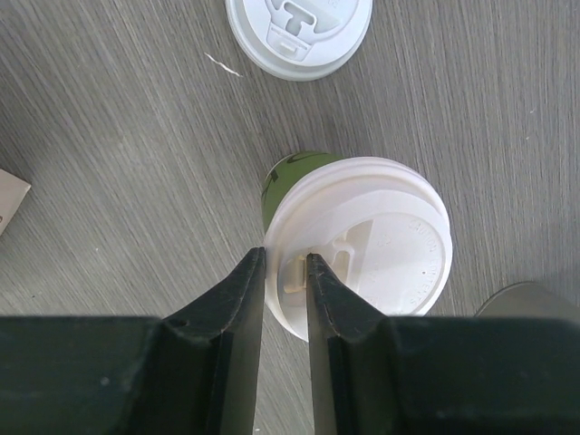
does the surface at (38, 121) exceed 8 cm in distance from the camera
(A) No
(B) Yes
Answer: B
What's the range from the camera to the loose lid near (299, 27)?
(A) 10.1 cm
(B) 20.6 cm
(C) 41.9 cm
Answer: B
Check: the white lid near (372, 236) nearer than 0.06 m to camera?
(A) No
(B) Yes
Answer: A
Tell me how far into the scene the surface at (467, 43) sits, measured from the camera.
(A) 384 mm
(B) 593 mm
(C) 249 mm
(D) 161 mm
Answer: C
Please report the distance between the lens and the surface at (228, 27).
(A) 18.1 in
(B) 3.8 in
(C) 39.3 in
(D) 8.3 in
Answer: D
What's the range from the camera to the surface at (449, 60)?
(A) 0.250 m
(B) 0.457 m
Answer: A
